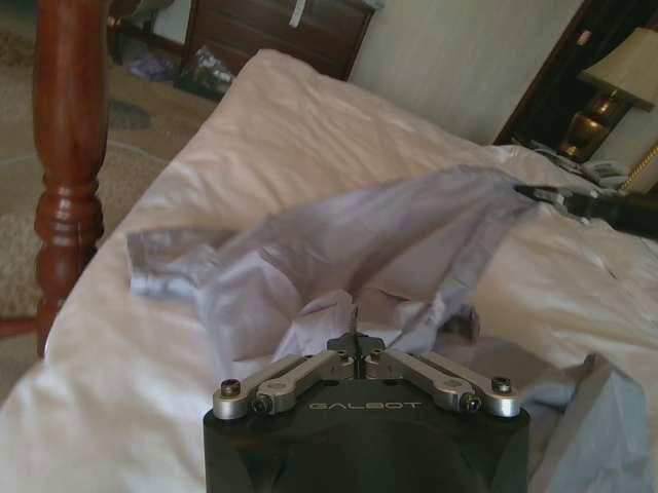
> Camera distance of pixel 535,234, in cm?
Approximately 103.2 cm
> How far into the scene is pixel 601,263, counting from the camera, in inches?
Approximately 41.7 in
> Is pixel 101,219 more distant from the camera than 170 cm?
No
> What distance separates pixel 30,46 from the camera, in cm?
Approximately 224.5 cm
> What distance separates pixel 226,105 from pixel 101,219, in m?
Approximately 0.419 m
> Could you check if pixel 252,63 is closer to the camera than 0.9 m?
No
